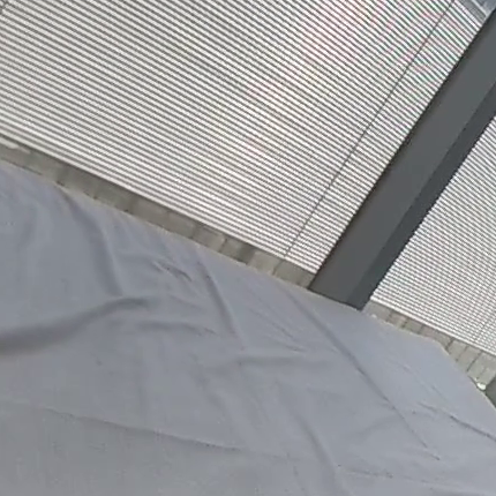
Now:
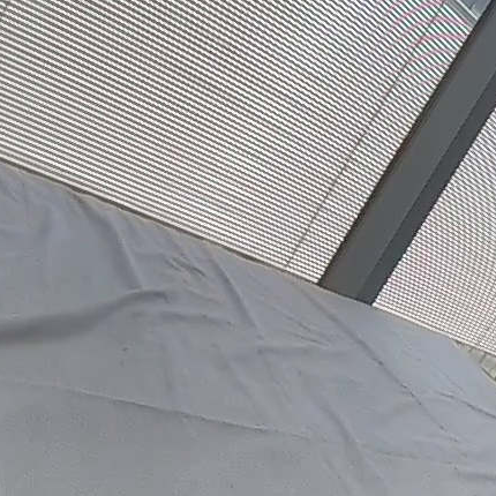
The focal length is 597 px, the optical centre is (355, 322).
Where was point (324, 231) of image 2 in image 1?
[324, 222]
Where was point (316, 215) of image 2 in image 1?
[318, 206]
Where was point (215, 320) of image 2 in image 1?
[196, 328]
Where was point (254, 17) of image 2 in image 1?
[253, 16]
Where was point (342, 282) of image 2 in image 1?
[336, 277]
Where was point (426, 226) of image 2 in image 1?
[420, 232]
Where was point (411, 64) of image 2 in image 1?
[412, 68]
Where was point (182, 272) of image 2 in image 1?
[167, 276]
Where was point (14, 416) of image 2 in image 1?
out of view
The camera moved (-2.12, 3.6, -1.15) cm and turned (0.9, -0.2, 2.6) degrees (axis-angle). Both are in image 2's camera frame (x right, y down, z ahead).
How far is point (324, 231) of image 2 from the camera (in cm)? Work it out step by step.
Same point in image 1: (324, 222)
Lens distortion: small
Without the rotation = (324, 222) rotated by (-0.9, 0.2, -2.6) degrees = (322, 233)
Parallax in x = 322 - 324 = -2 px, too small to triangulate
Estimated depth ~ 156.6 cm
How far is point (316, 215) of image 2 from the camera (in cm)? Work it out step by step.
Same point in image 1: (318, 206)
Lens distortion: small
Without the rotation = (318, 206) rotated by (-0.9, 0.2, -2.6) degrees = (315, 217)
Parallax in y = 217 - 215 = 2 px, too small to triangulate
Estimated depth ~ 153.1 cm
